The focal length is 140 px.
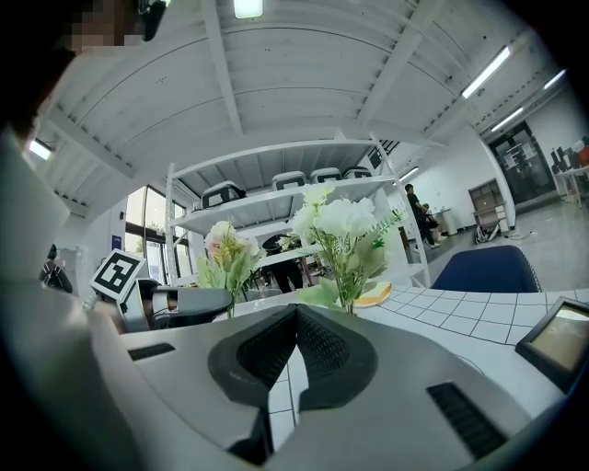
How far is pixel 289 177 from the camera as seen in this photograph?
3.629 feet

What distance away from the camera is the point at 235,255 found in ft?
0.762

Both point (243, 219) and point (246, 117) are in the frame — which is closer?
point (243, 219)

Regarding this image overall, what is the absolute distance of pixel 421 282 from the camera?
1.049 metres

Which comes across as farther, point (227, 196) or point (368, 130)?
point (368, 130)

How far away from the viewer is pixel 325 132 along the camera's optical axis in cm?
175.5

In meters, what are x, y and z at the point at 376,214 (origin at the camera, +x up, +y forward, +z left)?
(0.258, 1.484, -0.934)

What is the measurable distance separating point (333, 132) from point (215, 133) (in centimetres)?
172.5

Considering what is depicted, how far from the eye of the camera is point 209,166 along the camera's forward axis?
0.973m

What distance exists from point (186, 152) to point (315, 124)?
1.952m

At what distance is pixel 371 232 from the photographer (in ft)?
0.544

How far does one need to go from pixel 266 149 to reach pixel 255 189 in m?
0.657

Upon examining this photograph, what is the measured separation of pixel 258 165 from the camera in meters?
1.162

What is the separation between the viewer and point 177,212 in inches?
195.15

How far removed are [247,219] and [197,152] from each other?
4.814 ft

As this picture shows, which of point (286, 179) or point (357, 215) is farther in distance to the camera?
point (286, 179)

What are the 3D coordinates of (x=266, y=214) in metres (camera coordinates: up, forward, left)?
(0.208, 1.281, 0.286)

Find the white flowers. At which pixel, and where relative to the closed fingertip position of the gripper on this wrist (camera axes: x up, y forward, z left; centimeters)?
(342, 225), offset (6.8, 7.1, -6.7)
